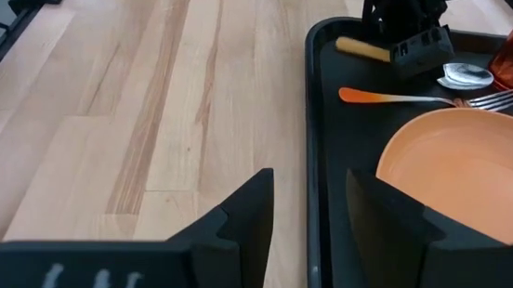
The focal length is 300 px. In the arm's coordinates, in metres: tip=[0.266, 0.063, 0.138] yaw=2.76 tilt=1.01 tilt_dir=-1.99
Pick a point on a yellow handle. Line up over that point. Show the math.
Yellow handle: pixel (362, 47)
Spot straight below the gripper: (285, 272)
Gap right in the image ≈ 0.099 m
Gap up in the image ≈ 0.260 m
Image right, in the arm's axes = (cos(yaw), sin(yaw)) = (cos(2.76), sin(2.76)) = (-0.928, 0.372)
Image up, in the arm's axes = (-sin(yaw), cos(yaw)) = (-0.372, -0.928)
Move = gap right × image right + gap up × image up = 0.099 × (-0.928, 0.372) + 0.260 × (-0.372, -0.928) = (-0.189, -0.204) m
Target = tip + move = (0.266, 0.063) + (-0.189, -0.204) = (0.077, -0.141) m
Length of the move = √((-0.189)² + (-0.204)²) = 0.278 m
Lined up before the move (within 0.02 m)? 0.278 ≥ 0.02, so no
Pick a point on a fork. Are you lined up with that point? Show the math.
Fork: pixel (381, 98)
Spot straight below the gripper: (285, 272)
Gap right in the image ≈ 0.110 m
Gap up in the image ≈ 0.184 m
Image right, in the arm's axes = (cos(yaw), sin(yaw)) = (cos(2.76), sin(2.76)) = (-0.928, 0.372)
Image up, in the arm's axes = (-sin(yaw), cos(yaw)) = (-0.372, -0.928)
Move = gap right × image right + gap up × image up = 0.110 × (-0.928, 0.372) + 0.184 × (-0.372, -0.928) = (-0.171, -0.130) m
Target = tip + move = (0.266, 0.063) + (-0.171, -0.130) = (0.095, -0.067) m
Length of the move = √((-0.171)² + (-0.130)²) = 0.215 m
Lined up (within 0.02 m)? 0.215 ≥ 0.02, so no
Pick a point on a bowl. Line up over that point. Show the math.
Bowl: pixel (488, 173)
Spot straight below the gripper: (285, 272)
Gap right in the image ≈ 0.200 m
Gap up in the image ≈ 0.091 m
Image right, in the arm's axes = (cos(yaw), sin(yaw)) = (cos(2.76), sin(2.76)) = (-0.928, 0.372)
Image up, in the arm's axes = (-sin(yaw), cos(yaw)) = (-0.372, -0.928)
Move = gap right × image right + gap up × image up = 0.200 × (-0.928, 0.372) + 0.091 × (-0.372, -0.928) = (-0.219, -0.010) m
Target = tip + move = (0.266, 0.063) + (-0.219, -0.010) = (0.047, 0.053) m
Length of the move = √((-0.219)² + (-0.010)²) = 0.219 m
Lined up before the move (within 0.02 m)? 0.219 ≥ 0.02, so no
